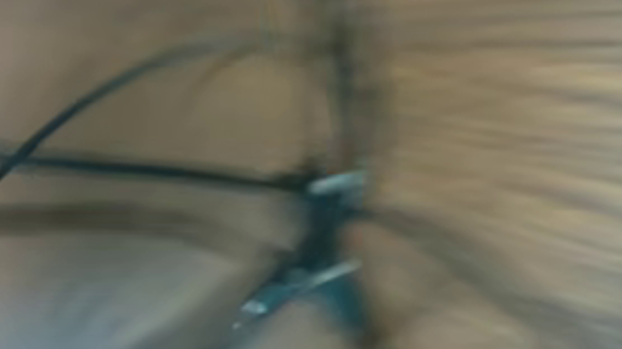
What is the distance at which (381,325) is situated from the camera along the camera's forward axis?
0.27 m

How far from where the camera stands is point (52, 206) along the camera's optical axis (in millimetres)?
470

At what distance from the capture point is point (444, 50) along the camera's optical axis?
243 millimetres

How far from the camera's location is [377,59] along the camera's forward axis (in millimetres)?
265

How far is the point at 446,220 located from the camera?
9.65 inches

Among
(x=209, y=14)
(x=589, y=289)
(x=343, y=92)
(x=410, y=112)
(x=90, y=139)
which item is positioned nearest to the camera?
(x=589, y=289)

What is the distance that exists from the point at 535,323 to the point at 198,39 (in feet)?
0.68

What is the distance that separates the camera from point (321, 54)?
11.31 inches

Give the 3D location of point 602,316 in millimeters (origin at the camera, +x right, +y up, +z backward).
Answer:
(85, -42, -204)

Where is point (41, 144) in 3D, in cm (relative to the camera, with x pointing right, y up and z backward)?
(-16.7, 1.9, -47.7)

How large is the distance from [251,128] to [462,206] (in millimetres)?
115

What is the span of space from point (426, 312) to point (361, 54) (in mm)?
97

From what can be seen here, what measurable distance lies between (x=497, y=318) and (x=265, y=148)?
12.9 cm

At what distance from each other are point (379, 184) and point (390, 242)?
2.2 centimetres

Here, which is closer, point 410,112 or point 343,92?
point 410,112

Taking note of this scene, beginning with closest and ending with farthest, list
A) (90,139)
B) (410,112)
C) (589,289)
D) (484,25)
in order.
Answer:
(589,289) < (484,25) < (410,112) < (90,139)

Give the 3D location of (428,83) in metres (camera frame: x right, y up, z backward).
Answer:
(0.041, 0.031, -0.249)

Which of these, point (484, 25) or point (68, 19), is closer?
point (484, 25)

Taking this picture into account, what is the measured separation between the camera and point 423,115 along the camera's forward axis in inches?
9.85

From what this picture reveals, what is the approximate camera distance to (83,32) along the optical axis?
43.1 cm

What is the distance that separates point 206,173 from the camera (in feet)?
1.14

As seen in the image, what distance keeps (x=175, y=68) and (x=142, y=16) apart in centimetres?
4.1

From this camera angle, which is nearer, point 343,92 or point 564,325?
point 564,325
